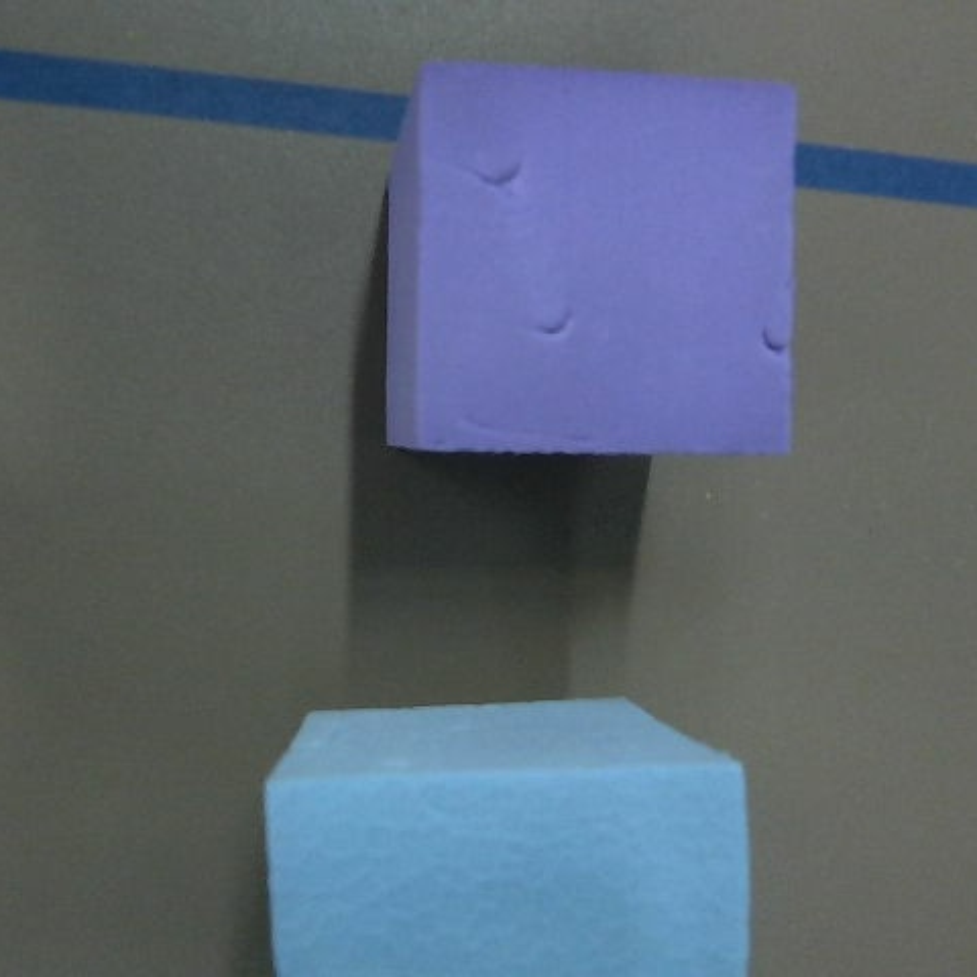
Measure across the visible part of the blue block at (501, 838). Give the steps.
Real size ≈ 6.4 cm
Edges: (269, 838), (745, 838)
Size in the image = 745 - 269 = 476 px
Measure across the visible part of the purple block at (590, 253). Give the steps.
Real size ≈ 5.9 cm
Edges: (588, 453), (593, 72)
Size in the image = sqrt((593 - 588)^2 + (453 - 72)^2) = 381 px
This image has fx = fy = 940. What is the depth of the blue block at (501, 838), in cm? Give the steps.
Distance from the camera = focal length * real size / size in the image = 940 * 6.4 / 476 = 12.6 cm
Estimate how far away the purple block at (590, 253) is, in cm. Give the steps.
Distance from the camera = focal length * real size / size in the image = 940 * 5.9 / 381 = 14.6 cm
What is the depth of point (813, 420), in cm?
21.6
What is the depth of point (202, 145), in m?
0.197
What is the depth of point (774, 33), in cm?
21.1
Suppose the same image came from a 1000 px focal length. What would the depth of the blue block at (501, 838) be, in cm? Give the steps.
Distance from the camera = focal length * real size / size in the image = 1000 * 6.4 / 476 = 13.4 cm
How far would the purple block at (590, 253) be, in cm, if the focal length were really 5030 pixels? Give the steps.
Distance from the camera = focal length * real size / size in the image = 5030 * 5.9 / 381 = 77.9 cm
